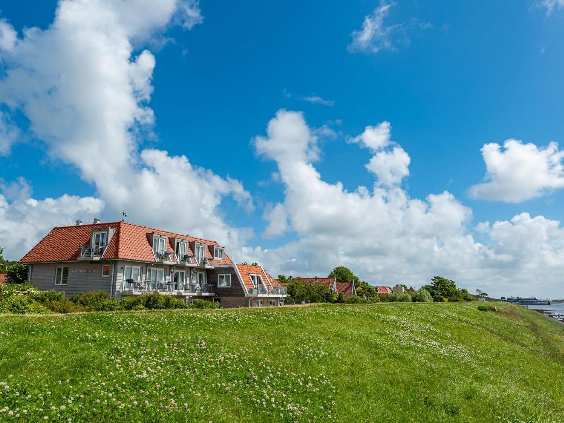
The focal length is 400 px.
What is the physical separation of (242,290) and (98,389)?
46.9m

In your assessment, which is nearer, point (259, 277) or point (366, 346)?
point (366, 346)

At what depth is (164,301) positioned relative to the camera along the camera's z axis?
1284 inches

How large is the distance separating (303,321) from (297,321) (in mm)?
652

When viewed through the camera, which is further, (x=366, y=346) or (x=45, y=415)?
(x=366, y=346)

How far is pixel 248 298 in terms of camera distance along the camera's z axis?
56525 mm

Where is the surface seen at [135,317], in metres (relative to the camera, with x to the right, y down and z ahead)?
(-6.85, 4.96, 18.82)

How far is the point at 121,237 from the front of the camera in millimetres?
46219

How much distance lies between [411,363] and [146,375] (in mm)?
11582

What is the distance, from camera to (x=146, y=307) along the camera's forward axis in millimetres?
32288

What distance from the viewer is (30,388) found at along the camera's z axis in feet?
30.9

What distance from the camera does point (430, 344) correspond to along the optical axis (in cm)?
2195

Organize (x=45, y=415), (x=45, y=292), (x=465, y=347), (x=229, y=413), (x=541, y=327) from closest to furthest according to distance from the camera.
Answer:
(x=45, y=415) < (x=229, y=413) < (x=465, y=347) < (x=45, y=292) < (x=541, y=327)

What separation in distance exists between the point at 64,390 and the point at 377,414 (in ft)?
28.6

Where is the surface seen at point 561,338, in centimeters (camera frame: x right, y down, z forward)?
(3506, 1594, 4913)

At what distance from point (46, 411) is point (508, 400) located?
608 inches

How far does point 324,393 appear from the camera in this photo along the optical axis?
12.8 meters

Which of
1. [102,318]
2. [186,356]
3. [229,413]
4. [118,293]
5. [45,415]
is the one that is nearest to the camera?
[45,415]

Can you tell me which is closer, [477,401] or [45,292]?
[477,401]

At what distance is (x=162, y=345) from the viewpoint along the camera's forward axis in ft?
47.1

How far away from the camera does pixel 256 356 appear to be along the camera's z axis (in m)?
14.8

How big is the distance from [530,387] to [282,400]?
1357cm

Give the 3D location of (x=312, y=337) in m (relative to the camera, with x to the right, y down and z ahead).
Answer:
(1.43, 5.96, 18.78)
